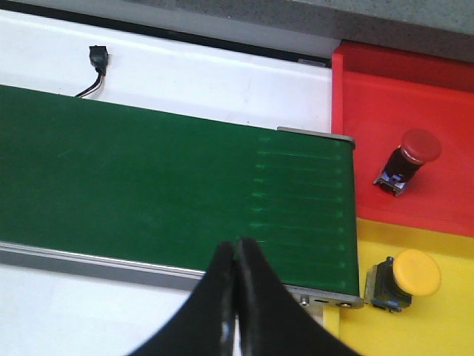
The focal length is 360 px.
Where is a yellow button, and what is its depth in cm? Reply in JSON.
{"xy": [417, 272], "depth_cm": 29.1}
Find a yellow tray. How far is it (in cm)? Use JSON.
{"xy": [437, 325], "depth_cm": 34.4}
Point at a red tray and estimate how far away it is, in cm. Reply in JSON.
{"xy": [390, 92], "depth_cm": 49.5}
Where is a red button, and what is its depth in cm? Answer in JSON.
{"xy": [420, 144], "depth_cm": 35.8}
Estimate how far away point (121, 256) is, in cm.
28.4
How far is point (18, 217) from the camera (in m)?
0.291
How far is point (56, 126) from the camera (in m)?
0.336
